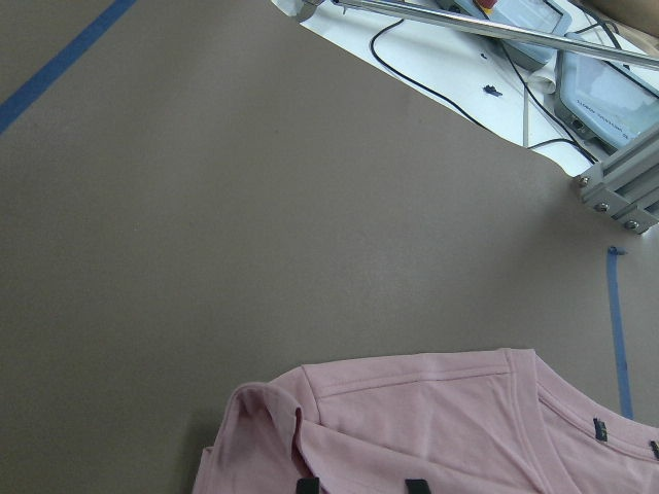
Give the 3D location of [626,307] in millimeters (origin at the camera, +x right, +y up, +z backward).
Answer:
(224, -43, -361)

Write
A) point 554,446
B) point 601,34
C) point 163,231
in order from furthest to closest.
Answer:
point 601,34 > point 554,446 > point 163,231

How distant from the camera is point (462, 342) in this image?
0.926 ft

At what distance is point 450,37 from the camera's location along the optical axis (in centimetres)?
67.2

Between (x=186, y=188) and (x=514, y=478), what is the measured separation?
0.759 ft

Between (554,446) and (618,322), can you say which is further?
(618,322)

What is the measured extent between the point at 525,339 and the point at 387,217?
11.6 cm

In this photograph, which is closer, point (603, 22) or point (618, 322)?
point (618, 322)

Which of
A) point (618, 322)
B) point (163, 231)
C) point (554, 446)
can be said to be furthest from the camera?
point (618, 322)

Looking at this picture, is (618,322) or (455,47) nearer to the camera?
(618,322)

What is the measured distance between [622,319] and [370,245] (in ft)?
0.682

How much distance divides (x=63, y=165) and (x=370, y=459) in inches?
8.07

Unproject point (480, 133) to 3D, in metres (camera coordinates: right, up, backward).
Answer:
(0.124, 0.096, -0.394)

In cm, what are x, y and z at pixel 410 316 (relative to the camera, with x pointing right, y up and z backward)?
(4.6, -3.8, -27.5)

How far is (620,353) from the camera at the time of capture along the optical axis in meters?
0.332

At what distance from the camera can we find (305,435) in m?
0.217

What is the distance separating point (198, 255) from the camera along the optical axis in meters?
0.241

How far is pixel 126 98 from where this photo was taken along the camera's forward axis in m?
0.270

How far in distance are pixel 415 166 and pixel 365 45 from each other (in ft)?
0.998

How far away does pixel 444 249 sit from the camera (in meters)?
0.313

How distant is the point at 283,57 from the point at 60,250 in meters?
0.207

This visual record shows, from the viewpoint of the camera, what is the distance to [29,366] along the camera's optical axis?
189 millimetres

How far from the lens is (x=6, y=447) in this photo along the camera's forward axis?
0.569 ft
